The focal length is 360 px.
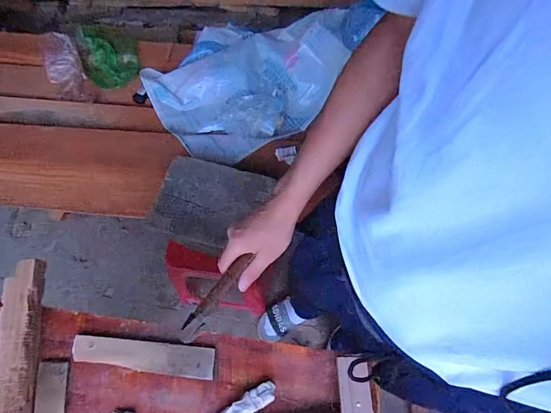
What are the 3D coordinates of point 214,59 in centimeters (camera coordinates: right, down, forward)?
(-23.4, -55.7, 133.8)

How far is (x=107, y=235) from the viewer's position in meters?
1.56

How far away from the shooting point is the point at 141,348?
520mm

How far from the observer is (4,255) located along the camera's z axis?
1518 mm

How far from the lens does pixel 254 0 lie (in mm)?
2012

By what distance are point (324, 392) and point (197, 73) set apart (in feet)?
3.80

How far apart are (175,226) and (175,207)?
0.06m

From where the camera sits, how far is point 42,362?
0.51 metres

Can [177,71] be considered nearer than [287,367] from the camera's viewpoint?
No

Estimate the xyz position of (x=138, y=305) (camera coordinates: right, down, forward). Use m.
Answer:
(-0.552, 0.396, 1.386)

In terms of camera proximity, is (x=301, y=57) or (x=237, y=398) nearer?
(x=237, y=398)

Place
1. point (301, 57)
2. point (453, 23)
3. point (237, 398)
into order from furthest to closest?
point (301, 57)
point (237, 398)
point (453, 23)

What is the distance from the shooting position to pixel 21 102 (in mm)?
1363

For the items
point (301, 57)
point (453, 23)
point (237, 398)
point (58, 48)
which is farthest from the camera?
point (58, 48)

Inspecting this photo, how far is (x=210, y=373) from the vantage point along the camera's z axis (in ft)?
1.67

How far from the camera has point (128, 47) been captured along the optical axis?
1455 mm

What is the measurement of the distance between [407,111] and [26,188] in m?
1.58

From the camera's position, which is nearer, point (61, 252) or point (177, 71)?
point (177, 71)

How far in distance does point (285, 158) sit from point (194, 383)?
2.465ft

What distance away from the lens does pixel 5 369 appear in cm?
47.8

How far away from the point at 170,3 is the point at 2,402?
2.17 metres

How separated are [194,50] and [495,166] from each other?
4.460 ft

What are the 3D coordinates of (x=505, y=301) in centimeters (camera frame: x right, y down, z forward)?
(16.0, 6.7, 26.5)
